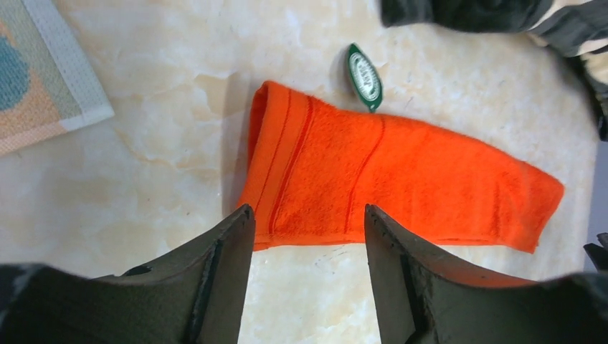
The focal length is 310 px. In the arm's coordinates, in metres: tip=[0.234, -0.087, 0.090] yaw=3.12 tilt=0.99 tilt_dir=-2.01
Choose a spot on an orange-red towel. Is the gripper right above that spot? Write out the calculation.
Orange-red towel: pixel (338, 159)
Where the gripper would land: (255, 200)
Error right in the image ≈ 0.066 m
Error up in the image ≈ 0.028 m
Image right, in the arm's axes = (cos(yaw), sin(yaw)) = (cos(3.12), sin(3.12)) = (-1.000, 0.022)
Image up, in the arm's axes = (-sin(yaw), cos(yaw)) = (-0.022, -1.000)
Move = error right × image right + error up × image up = 0.066 × (-1.000, 0.022) + 0.028 × (-0.022, -1.000) = (-0.067, -0.027) m
Target = tip + move = (0.234, -0.087) + (-0.067, -0.027) = (0.167, -0.114) m
Length of the move = √((-0.067)² + (-0.027)²) = 0.072 m
Lined up (within 0.02 m)? 0.072 ≥ 0.02, so no
